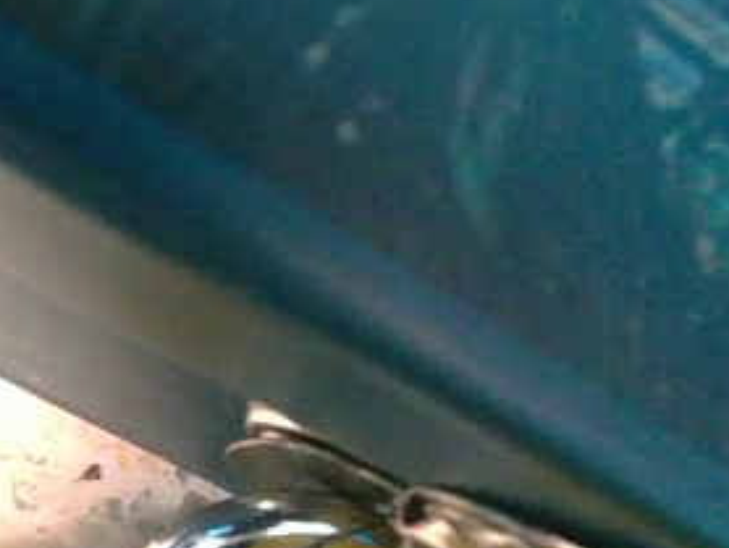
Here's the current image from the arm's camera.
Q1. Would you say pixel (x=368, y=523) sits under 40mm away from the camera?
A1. No.

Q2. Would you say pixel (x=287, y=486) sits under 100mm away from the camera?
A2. Yes.

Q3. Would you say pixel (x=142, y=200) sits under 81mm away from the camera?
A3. Yes.

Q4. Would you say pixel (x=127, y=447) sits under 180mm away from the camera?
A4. Yes.

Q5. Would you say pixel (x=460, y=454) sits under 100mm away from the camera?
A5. Yes.

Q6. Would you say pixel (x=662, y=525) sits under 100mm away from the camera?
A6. Yes.

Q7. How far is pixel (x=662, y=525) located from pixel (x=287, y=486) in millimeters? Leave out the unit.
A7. 31

